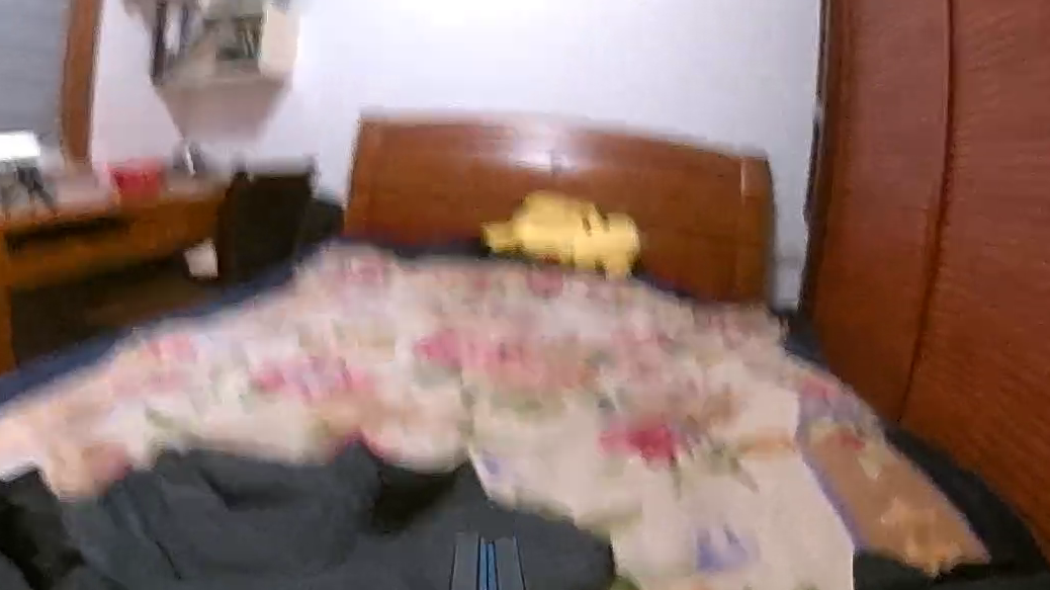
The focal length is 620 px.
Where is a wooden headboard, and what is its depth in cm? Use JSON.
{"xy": [426, 177], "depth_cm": 210.5}
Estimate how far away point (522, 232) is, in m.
1.868
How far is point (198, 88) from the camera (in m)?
2.258
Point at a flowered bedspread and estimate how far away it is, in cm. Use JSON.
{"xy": [668, 424], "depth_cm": 90.4}
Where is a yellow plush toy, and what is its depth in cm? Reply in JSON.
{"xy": [555, 228], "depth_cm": 186.5}
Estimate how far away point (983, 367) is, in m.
0.724
